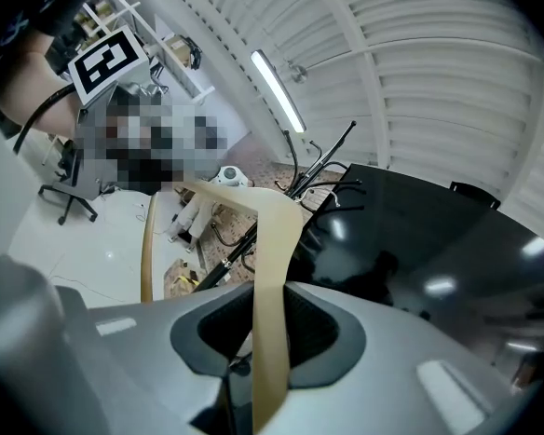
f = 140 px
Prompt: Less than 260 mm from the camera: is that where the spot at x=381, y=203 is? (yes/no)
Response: no

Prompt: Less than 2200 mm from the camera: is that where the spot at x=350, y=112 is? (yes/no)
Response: yes

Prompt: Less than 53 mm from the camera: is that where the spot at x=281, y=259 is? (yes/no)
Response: no

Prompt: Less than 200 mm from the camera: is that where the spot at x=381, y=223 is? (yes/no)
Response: no

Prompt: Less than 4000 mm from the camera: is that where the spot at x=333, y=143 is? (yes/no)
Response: yes

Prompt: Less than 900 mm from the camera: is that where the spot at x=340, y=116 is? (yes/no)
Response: no

